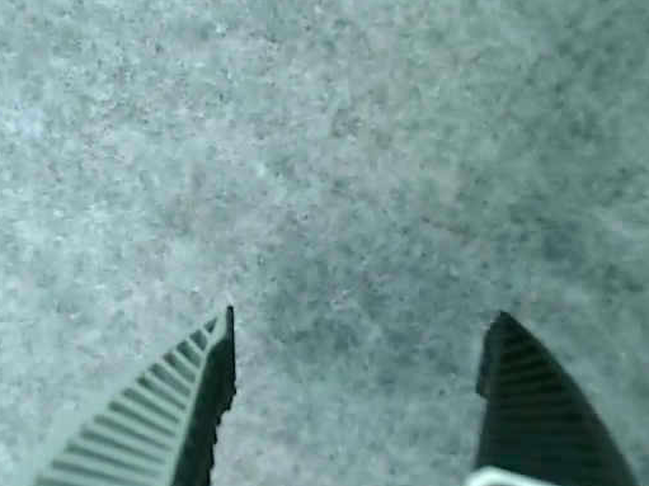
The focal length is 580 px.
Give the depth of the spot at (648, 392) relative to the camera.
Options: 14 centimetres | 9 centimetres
14 centimetres
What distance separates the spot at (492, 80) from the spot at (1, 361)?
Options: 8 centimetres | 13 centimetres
13 centimetres
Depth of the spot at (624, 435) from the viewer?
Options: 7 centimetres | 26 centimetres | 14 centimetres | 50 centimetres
14 centimetres
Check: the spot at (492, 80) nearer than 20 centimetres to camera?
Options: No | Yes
Yes
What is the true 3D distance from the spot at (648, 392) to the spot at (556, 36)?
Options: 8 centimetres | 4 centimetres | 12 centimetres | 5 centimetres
8 centimetres
